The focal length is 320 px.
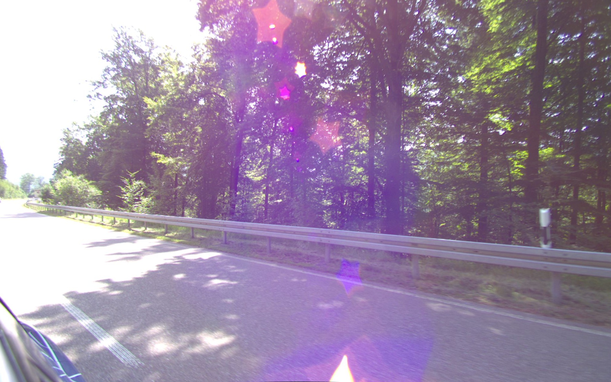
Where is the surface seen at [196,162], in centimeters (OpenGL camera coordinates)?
(-975, 245, -2970)

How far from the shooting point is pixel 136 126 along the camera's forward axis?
52142mm

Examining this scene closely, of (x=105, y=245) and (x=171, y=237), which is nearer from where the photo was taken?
(x=105, y=245)

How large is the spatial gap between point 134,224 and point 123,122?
40040 mm

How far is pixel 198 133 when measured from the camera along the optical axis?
31133mm

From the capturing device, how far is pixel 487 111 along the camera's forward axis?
622 inches

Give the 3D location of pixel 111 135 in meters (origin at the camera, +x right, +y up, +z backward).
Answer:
(-29.68, 8.30, -49.77)

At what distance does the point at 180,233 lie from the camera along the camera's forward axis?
1274 cm

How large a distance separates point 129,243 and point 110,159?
153 ft

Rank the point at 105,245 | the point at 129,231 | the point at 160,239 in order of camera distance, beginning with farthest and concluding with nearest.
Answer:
the point at 129,231
the point at 160,239
the point at 105,245

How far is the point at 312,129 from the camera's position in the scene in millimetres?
19801

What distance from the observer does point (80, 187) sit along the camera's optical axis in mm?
55908

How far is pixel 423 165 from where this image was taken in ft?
76.9

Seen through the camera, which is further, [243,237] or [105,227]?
[105,227]

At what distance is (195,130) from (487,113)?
22.8 m

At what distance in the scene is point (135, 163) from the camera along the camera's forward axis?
168 ft

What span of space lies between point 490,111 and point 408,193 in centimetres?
897

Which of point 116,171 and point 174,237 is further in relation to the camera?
point 116,171

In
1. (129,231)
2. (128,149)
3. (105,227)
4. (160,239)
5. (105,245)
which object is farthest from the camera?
(128,149)

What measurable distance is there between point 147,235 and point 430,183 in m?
12.7

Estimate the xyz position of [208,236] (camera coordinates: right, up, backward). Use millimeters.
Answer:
(-3451, -1683, -11833)

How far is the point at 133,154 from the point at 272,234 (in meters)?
51.4

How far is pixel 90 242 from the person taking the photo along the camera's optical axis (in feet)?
34.7
